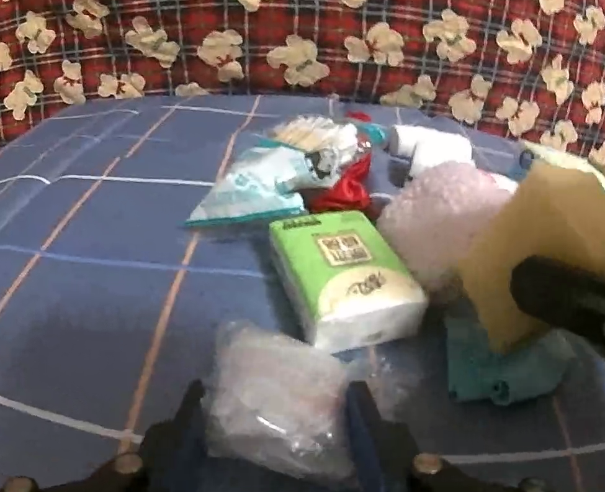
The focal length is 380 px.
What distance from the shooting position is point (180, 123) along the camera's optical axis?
36.4cm

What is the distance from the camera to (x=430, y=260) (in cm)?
16.1

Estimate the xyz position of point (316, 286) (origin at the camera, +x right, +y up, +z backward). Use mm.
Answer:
(5, -15, -145)

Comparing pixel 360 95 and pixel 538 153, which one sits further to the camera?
pixel 360 95

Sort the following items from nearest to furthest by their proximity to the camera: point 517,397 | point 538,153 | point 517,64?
point 517,397 → point 538,153 → point 517,64

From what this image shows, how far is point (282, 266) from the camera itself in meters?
0.17

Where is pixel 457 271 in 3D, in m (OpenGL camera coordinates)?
(0.061, -0.009, -0.140)

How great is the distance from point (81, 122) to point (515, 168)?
0.46 meters

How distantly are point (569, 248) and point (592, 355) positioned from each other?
0.12 meters

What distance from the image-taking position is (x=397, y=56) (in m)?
0.44

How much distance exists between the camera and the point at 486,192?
17.0 cm

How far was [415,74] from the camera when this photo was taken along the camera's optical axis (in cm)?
45.4

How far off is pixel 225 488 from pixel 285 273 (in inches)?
3.66

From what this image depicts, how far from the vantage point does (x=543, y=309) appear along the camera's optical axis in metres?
0.10

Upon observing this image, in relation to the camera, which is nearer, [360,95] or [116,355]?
[116,355]

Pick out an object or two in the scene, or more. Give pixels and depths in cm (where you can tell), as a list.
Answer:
- blue checked tablecloth (10,307): 14.4 cm
- clear plastic packet (272,408)
- green-and-white tissue pack (346,282): 14.6 cm

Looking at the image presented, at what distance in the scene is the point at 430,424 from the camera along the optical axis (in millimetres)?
125

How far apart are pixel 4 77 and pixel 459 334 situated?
26.68 inches
